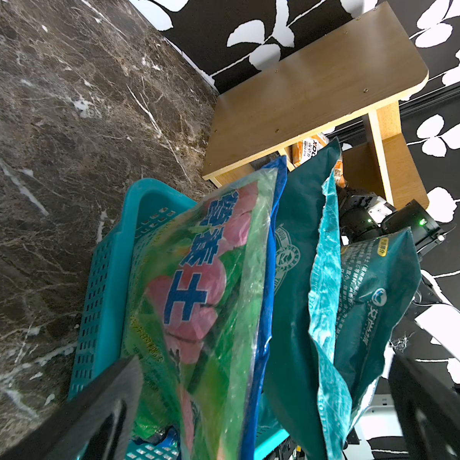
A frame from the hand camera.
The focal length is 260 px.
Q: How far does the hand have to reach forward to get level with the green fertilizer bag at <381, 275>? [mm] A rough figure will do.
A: 98 millimeters
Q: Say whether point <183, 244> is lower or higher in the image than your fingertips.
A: higher
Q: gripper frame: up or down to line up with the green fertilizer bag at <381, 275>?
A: down
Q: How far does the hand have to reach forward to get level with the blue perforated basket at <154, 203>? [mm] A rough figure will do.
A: 169 millimeters
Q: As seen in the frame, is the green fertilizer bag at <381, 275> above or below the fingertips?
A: above
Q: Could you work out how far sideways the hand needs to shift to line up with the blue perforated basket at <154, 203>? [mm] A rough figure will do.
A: left: 108 millimeters
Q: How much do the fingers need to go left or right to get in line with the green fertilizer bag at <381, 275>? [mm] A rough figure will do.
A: right: 89 millimeters
